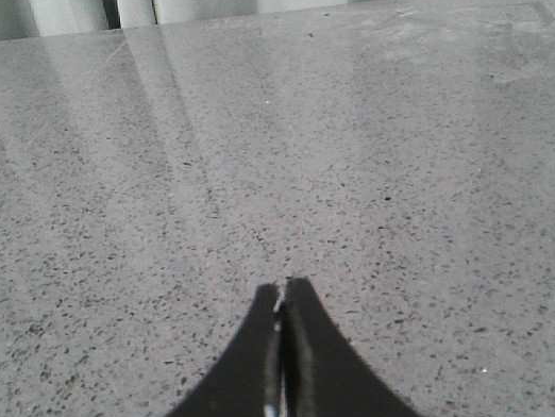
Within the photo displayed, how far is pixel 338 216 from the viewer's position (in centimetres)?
25.6

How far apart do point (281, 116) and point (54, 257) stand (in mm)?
176

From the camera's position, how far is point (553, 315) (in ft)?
0.629

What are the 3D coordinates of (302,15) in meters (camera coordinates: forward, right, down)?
(0.584, 0.028, -0.219)

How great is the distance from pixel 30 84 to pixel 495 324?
45.2 centimetres

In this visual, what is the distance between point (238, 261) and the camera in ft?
0.778

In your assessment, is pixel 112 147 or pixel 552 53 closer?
pixel 112 147

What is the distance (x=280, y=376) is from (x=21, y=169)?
0.307 meters

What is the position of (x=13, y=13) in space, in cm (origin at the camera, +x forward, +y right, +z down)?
(64.2, -32.6, -24.1)

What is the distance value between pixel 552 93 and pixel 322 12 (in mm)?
314

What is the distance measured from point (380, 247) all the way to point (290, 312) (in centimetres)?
14.3

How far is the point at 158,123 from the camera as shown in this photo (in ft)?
1.232

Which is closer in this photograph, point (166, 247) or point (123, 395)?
point (123, 395)

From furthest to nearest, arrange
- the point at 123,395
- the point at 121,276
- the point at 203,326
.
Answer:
the point at 121,276, the point at 203,326, the point at 123,395

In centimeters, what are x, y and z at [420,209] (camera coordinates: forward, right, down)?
(25.3, 6.9, 0.0)

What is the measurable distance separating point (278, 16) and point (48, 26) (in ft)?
0.924

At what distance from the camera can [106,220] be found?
27.8 centimetres

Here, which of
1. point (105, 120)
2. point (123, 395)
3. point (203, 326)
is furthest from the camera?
point (105, 120)

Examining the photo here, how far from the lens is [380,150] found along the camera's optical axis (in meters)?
0.305

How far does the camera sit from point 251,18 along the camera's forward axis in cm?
59.5

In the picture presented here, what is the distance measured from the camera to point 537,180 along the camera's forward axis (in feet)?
0.860

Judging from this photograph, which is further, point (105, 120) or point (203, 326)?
point (105, 120)

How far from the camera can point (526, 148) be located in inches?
11.36
